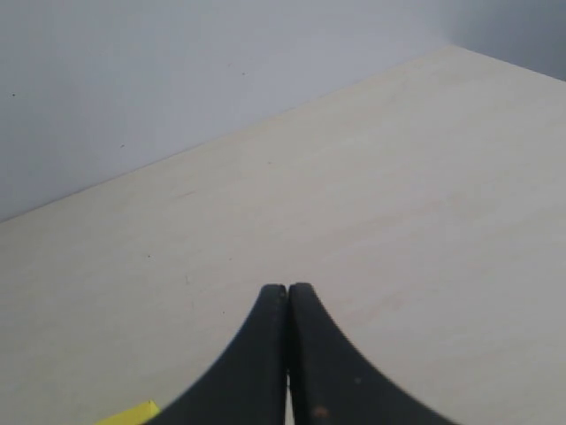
What's the 3D distance the spot at pixel (502,264) to the grey wall at (221,71)? Roughly is fine. Answer: 46 cm
The spot at pixel (461,302) is how far from the camera? Roughly is fine. Answer: 30 cm
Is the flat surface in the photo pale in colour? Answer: Yes, it is pale.
Does the spot at pixel (141,158) lie beyond 90 cm of the camera? Answer: No
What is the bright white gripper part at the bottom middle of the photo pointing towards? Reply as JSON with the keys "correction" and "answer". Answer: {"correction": "The gripper part is black, not bright white.", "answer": "It points up the image, over the pale surface."}
how much further back is the spot at pixel (333,124) compared to the spot at pixel (550,345)
Roughly is fine. Answer: 33 cm
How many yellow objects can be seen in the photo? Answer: There is one yellow object, partly in view.
